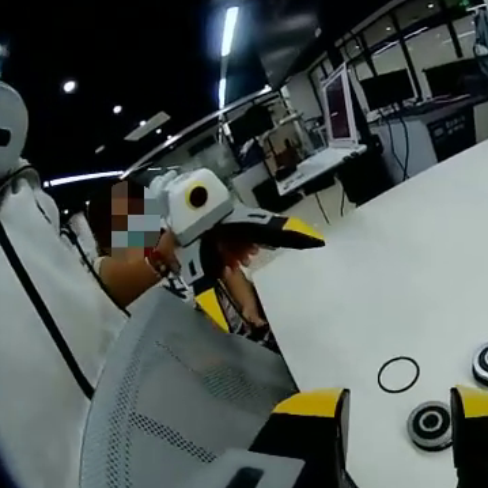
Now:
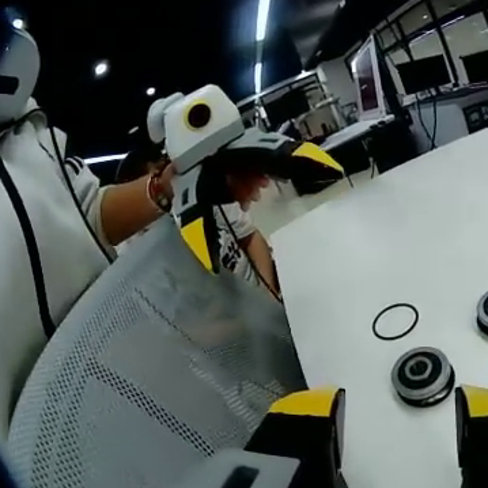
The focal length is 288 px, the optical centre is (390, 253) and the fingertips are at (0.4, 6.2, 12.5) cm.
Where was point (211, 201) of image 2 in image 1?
[215, 274]
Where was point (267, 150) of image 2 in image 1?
[257, 224]
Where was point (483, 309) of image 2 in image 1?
[478, 363]
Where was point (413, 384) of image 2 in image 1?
[427, 434]
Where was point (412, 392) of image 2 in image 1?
[426, 441]
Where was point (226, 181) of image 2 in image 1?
[218, 249]
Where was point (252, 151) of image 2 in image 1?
[243, 225]
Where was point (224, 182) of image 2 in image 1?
[217, 250]
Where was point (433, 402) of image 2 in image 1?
[445, 446]
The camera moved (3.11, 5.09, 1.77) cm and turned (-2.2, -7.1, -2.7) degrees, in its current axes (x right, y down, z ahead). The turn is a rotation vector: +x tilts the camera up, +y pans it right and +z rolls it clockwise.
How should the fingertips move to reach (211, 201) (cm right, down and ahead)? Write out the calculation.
Match in image 1: (215, 274)
Lens distortion: too large to triangulate
Depth by eye: about 22.4 cm
Right of the camera: about -16.4 cm
Down from the camera: about -4.7 cm
Offset = (right, down, depth) - fingertips = (-16.4, -4.7, 22.4) - (0.4, 6.2, 12.5) = (-16.8, -10.9, 9.9) cm
If I closed now, would that point be between the fingertips? no
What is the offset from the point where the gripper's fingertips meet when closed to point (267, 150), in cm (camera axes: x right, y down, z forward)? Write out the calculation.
Match in image 1: (257, 224)
Lens distortion: too large to triangulate
Depth by eye: about 21.9 cm
Right of the camera: about -10.5 cm
Down from the camera: about -8.8 cm
Offset = (right, down, depth) - fingertips = (-10.5, -8.8, 21.9) - (0.4, 6.2, 12.5) = (-10.9, -15.0, 9.4) cm
If I closed now, would that point be between the fingertips? no
